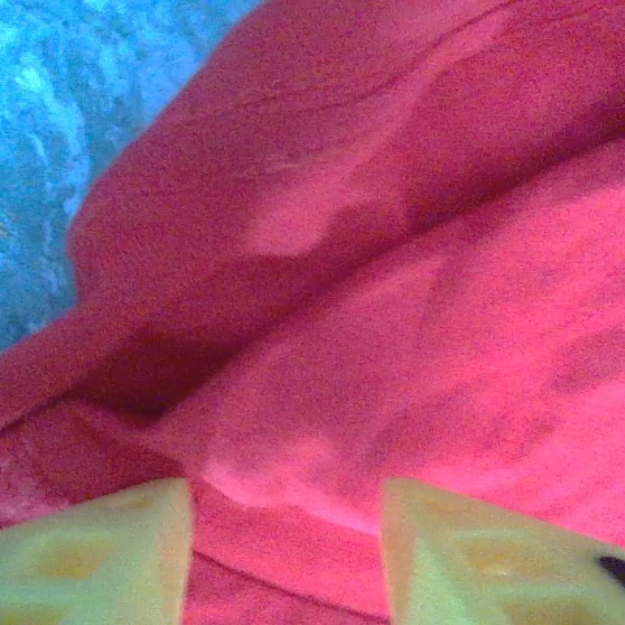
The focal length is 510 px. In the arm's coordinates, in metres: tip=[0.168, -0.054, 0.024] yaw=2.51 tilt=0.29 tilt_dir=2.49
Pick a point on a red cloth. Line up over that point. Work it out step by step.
Red cloth: pixel (388, 253)
Going straight down, the gripper lands at: (284, 505)
Gap right in the image ≈ 0.021 m
Gap up in the image ≈ 0.044 m
Image right, in the arm's axes = (cos(yaw), sin(yaw)) = (cos(2.51), sin(2.51)) = (-0.807, 0.590)
Image up, in the arm's axes = (-sin(yaw), cos(yaw)) = (-0.590, -0.807)
Move = gap right × image right + gap up × image up = 0.021 × (-0.807, 0.590) + 0.044 × (-0.590, -0.807) = (-0.043, -0.023) m
Target = tip + move = (0.168, -0.054) + (-0.043, -0.023) = (0.125, -0.077) m
Distance to move = √((-0.043)² + (-0.023)²) = 0.049 m
Already lined up (within 0.02 m)? 0.049 ≥ 0.02, so no
